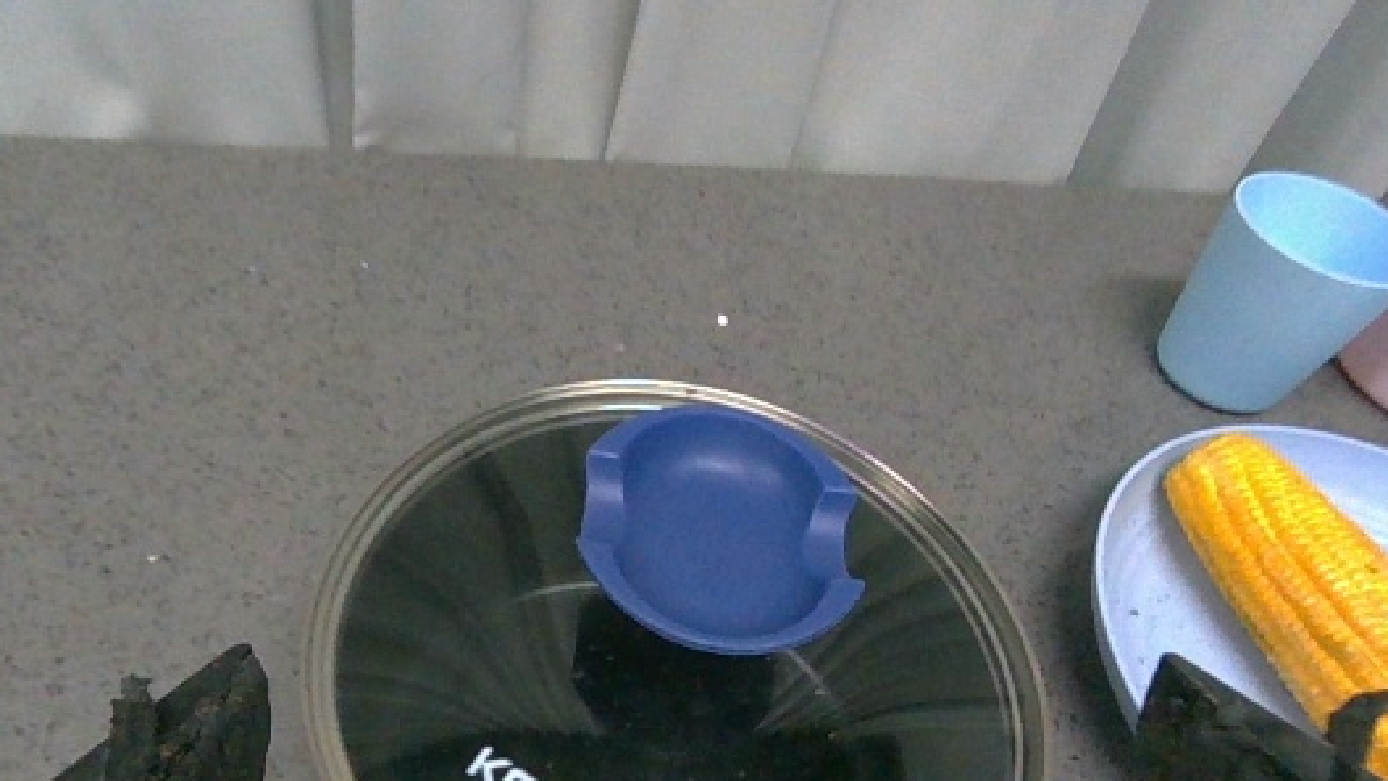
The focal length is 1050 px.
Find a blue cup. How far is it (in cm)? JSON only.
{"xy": [1252, 324], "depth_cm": 43.4}
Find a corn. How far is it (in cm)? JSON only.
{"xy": [1347, 627], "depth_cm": 33.0}
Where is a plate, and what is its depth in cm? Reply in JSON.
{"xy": [1160, 606], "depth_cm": 38.1}
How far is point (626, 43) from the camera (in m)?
0.49
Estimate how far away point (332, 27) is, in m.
0.47
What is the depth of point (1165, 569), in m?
0.39
